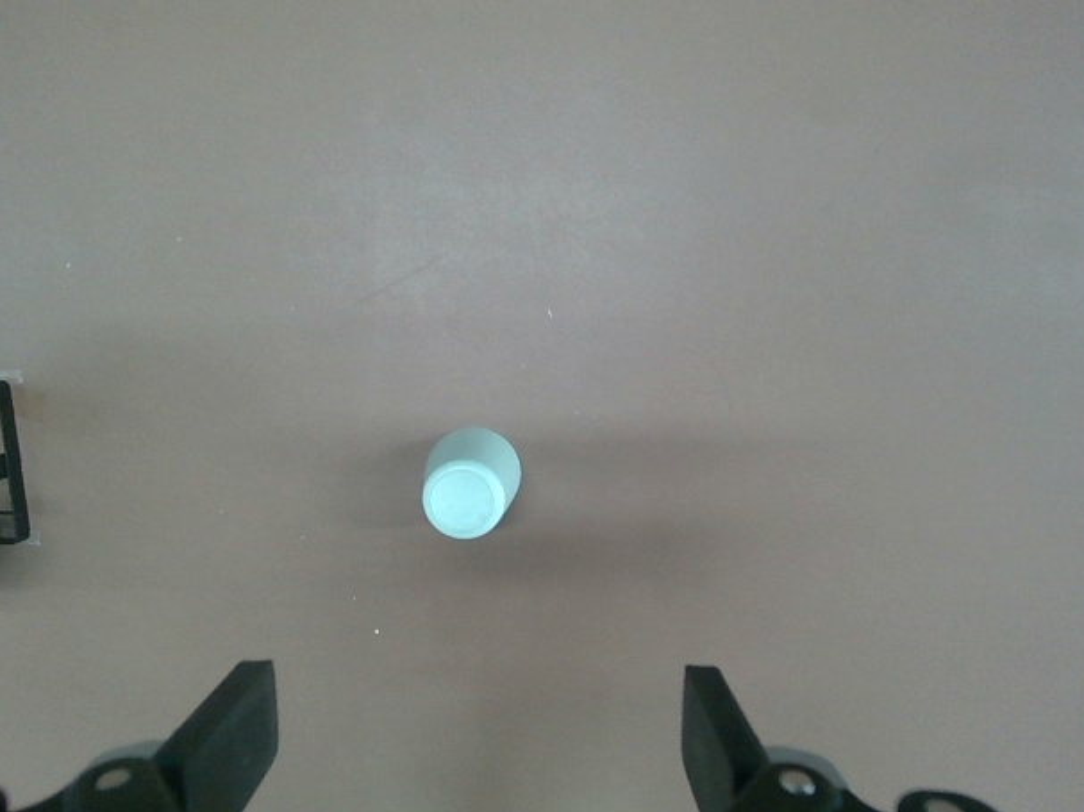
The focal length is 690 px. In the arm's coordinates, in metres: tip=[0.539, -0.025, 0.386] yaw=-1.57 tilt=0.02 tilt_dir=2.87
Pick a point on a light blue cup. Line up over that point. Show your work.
Light blue cup: at (475, 464)
Going straight down, the gripper lands at: (517, 438)
Offset right in the image ~ -0.026 m
Offset up in the image ~ -0.005 m
Image right, in the arm's axes = (cos(yaw), sin(yaw)) = (cos(-1.57), sin(-1.57)) = (0.001, -1.000)
Image up, in the arm's axes = (-sin(yaw), cos(yaw)) = (1.000, 0.001)
Move = offset right * image right + offset up * image up = -0.026 * (0.001, -1.000) + (-0.005) * (1.000, 0.001) = (-0.005, 0.026) m
New position = tip + move = (0.539, -0.025) + (-0.005, 0.026) = (0.534, 0.001) m
Length of the move = sqrt((-0.005)**2 + 0.026**2) = 0.026 m
Lined up before the move (within 0.02 m)? 0.026 >= 0.02, so no
